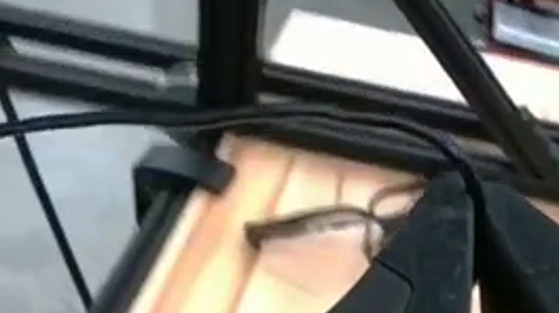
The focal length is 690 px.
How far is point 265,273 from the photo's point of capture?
1.332 ft

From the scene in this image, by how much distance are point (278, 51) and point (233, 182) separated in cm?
15.6

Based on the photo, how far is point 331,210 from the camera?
416 mm

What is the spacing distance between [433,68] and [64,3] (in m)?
1.663

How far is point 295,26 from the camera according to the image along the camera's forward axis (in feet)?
1.996

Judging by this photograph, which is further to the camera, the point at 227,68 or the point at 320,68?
the point at 320,68

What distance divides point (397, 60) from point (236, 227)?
0.749ft

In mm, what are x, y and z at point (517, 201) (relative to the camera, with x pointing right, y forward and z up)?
(33, 92, -6)

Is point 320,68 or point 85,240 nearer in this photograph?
point 320,68

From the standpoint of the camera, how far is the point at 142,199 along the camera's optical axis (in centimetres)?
46.1

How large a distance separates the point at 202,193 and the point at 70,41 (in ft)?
0.582

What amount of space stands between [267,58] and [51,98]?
16.1 cm

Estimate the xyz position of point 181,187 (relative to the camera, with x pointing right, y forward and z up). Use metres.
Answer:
(-0.059, 0.455, -0.018)

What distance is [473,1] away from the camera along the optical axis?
220.8 centimetres

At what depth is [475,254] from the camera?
8.6 centimetres

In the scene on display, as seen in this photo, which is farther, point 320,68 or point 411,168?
point 320,68

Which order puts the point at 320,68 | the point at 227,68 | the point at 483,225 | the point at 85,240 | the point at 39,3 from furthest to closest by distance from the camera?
1. the point at 39,3
2. the point at 85,240
3. the point at 320,68
4. the point at 227,68
5. the point at 483,225

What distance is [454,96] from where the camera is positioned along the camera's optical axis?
534mm

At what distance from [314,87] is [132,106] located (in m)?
0.128

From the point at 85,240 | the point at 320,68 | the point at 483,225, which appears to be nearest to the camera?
the point at 483,225

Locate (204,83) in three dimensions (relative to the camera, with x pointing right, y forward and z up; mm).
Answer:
(-48, 471, 50)

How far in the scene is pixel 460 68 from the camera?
0.415 metres

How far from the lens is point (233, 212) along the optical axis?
0.442 meters
